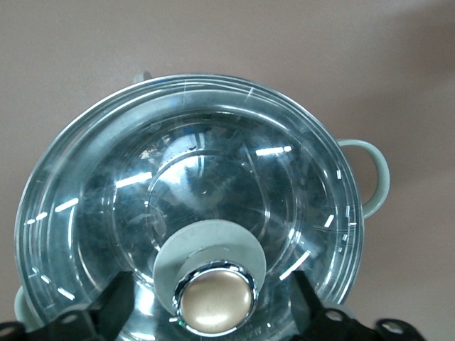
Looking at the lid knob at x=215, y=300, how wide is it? 1.5 in
